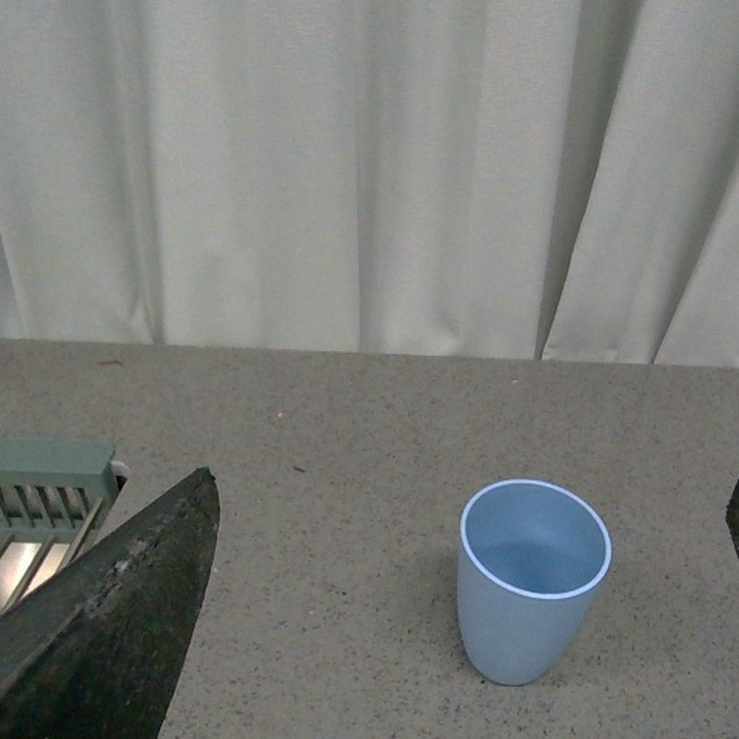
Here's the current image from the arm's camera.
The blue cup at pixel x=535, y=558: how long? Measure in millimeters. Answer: 114 millimeters
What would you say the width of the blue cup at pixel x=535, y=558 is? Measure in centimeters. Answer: 7 centimeters
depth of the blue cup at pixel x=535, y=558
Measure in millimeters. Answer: 374 millimeters
